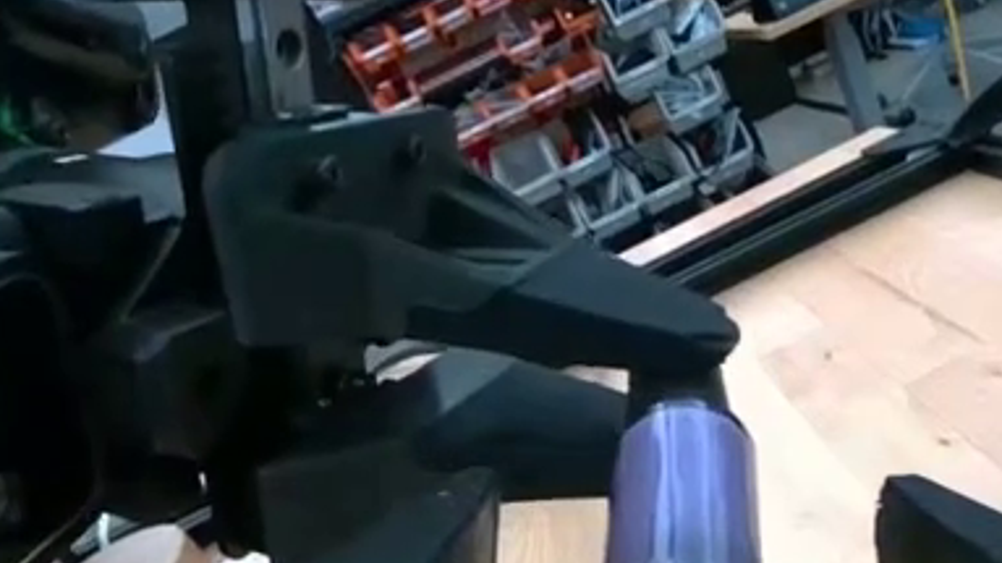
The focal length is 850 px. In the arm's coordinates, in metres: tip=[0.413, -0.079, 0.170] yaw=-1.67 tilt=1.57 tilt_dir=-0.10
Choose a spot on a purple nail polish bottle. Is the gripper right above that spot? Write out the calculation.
Purple nail polish bottle: at (684, 548)
Spot straight below the gripper: (679, 502)
Gap right in the image ≈ 0.001 m
Gap up in the image ≈ -0.022 m
Image right, in the arm's axes = (cos(yaw), sin(yaw)) = (cos(-1.67), sin(-1.67)) = (-0.099, -0.995)
Image up, in the arm's axes = (-sin(yaw), cos(yaw)) = (0.995, -0.099)
Move = gap right × image right + gap up × image up = 0.001 × (-0.099, -0.995) + (-0.022) × (0.995, -0.099) = (-0.022, 0.001) m
Target = tip + move = (0.413, -0.079) + (-0.022, 0.001) = (0.391, -0.078) m
Distance to move = √((-0.022)² + 0.001²) = 0.022 m
Lined up (within 0.02 m)? 0.022 ≥ 0.02, so no
